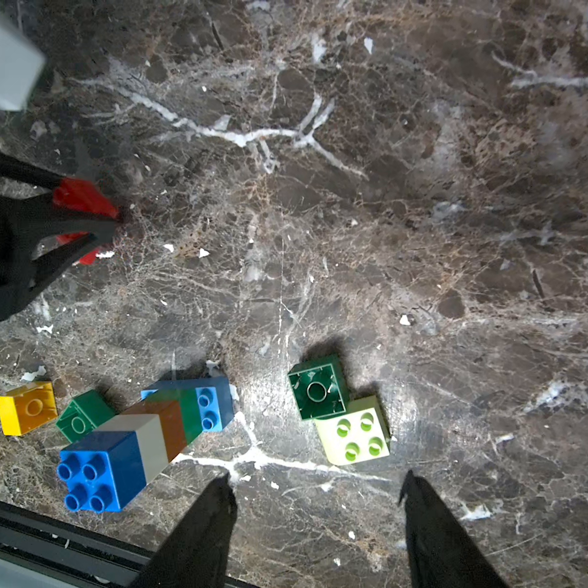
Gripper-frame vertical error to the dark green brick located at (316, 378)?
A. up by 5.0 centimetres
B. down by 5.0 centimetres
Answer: B
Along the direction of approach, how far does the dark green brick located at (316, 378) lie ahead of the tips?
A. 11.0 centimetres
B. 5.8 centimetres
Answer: A
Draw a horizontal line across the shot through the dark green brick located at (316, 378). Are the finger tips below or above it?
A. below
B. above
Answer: A
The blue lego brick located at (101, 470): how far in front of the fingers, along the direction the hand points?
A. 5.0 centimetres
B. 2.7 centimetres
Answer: A
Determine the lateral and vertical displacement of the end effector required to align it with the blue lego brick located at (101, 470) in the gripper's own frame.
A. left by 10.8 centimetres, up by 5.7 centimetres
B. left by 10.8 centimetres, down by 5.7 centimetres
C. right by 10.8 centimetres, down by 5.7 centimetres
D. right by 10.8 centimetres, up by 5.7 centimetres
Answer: B
